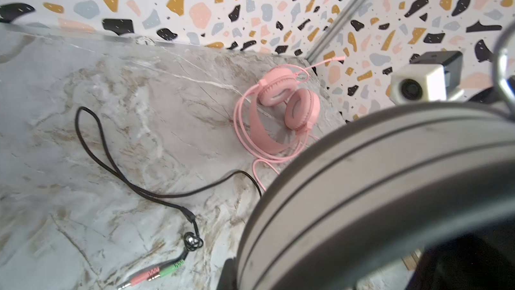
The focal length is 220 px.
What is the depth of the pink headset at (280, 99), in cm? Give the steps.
Real span ≈ 16.2 cm
Opposite edges: (259, 80), (311, 129)
Apparent span = sqrt((311 - 259)^2 + (129 - 80)^2) = 71 px
Distance from the camera = focal length * real span / apparent span = 220 * 16.2 / 71 = 50.2 cm
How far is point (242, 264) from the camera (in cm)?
6.8
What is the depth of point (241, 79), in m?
0.566
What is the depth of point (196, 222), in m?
0.343
